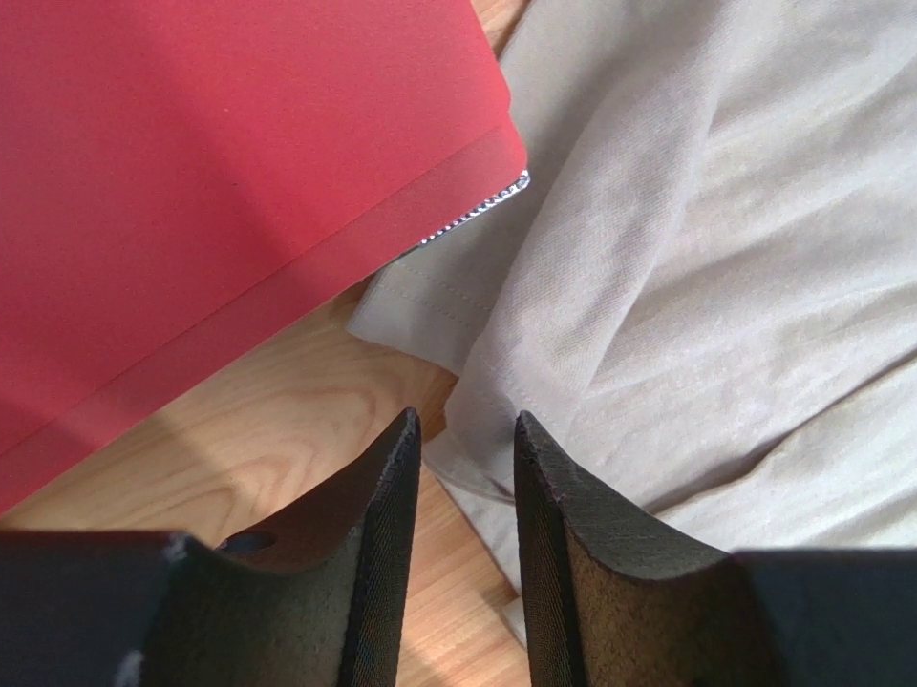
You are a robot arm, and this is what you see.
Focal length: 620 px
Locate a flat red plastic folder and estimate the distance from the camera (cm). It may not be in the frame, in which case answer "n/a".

(65,216), 10.3 cm

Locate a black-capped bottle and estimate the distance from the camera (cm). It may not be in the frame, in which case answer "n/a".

n/a

